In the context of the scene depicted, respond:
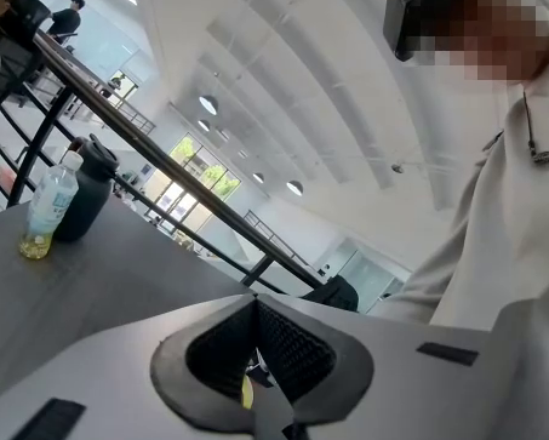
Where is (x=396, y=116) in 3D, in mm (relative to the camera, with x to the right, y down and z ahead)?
(1853, -1486, 2259)

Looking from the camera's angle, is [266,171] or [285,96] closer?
[285,96]

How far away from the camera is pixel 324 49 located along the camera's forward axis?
2120 mm

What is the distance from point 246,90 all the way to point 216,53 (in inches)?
45.51

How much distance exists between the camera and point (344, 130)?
3.309 meters

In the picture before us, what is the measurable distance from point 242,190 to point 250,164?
3.647 feet

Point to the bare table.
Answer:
(18, 296)

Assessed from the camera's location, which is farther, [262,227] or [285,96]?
[262,227]

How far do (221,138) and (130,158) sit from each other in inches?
128.96

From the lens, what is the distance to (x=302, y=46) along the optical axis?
7.472 feet

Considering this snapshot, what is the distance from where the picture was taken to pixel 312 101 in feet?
10.506

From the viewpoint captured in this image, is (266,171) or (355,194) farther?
(266,171)

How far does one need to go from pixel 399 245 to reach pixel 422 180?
4.223 feet

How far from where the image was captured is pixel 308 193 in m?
5.908

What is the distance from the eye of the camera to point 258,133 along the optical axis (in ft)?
17.670

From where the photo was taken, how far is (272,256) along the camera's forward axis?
41.09 inches

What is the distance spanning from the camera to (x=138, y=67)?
2863 mm

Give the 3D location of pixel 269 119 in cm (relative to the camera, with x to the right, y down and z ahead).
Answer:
(-9.4, -267.3, 447.5)

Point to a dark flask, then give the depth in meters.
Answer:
[91,192], 0.266 meters

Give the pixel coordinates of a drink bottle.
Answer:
(49, 213)
